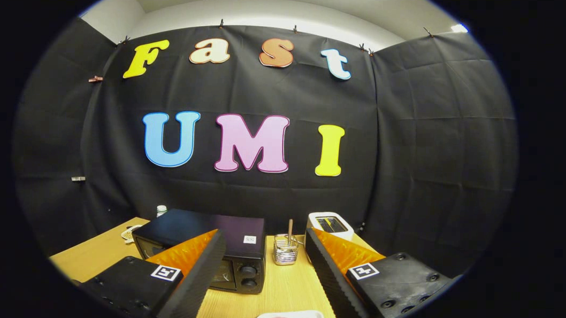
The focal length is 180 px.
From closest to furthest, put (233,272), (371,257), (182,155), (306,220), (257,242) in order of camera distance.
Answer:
(371,257)
(233,272)
(257,242)
(182,155)
(306,220)

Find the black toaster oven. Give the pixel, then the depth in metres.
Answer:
[235,237], 0.370 metres

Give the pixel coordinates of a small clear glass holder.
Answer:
(285, 249)

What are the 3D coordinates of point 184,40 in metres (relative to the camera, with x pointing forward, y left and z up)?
(0.724, 0.601, 0.869)

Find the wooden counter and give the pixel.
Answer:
[290, 289]

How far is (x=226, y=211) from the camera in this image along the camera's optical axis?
813mm

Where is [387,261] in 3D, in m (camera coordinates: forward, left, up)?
(0.068, -0.060, -0.065)

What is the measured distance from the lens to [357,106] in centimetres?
97.1

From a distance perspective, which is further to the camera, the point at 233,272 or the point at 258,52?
the point at 258,52

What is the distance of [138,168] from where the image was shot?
706 mm

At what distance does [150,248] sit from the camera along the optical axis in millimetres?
277

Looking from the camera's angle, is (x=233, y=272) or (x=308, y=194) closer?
(x=233, y=272)

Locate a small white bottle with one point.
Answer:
(161, 210)

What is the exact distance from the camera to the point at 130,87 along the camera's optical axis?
0.662 meters

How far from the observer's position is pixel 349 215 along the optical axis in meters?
0.974

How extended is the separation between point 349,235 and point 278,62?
1002 millimetres

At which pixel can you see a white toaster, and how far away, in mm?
(330, 224), 536 mm

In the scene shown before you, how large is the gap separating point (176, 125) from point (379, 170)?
3.961 ft

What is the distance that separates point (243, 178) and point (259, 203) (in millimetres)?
166

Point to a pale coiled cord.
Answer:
(128, 234)

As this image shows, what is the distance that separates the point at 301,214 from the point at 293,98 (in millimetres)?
714

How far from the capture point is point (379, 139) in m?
1.004

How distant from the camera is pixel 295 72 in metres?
0.882
